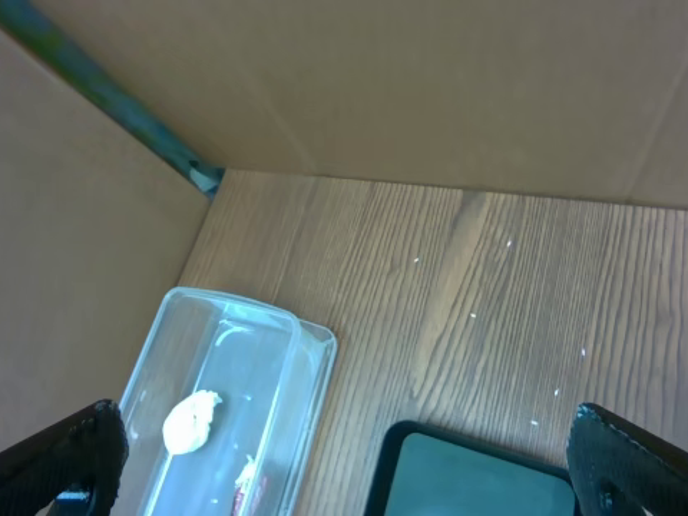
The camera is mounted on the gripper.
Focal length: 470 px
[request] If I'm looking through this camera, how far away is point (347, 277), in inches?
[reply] 23
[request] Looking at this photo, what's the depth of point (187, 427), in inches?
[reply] 21
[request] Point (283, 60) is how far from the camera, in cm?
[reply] 44
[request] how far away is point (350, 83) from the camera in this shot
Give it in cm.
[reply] 45
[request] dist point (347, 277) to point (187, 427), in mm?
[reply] 261
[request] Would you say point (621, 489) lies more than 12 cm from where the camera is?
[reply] No
